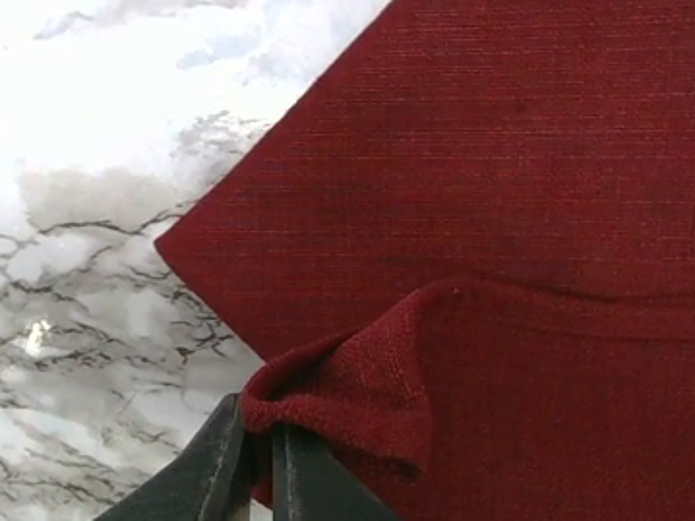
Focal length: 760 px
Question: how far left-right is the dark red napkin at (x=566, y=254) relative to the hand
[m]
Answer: right by 0.079 m

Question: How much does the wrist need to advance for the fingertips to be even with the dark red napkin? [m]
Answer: about 0.060 m

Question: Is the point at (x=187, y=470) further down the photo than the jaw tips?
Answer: yes

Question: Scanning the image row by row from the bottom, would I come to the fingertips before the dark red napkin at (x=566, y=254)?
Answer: yes

